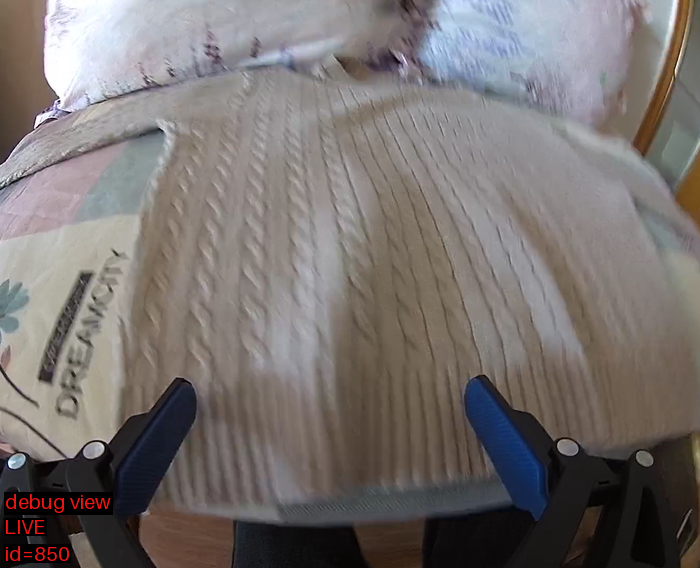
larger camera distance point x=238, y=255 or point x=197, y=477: point x=238, y=255
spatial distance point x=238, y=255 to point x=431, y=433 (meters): 0.113
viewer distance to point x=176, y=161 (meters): 0.190
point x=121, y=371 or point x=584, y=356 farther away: point x=584, y=356
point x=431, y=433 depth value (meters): 0.105
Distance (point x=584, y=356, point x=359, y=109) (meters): 0.271
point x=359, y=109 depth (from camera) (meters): 0.274
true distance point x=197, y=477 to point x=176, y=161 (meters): 0.197
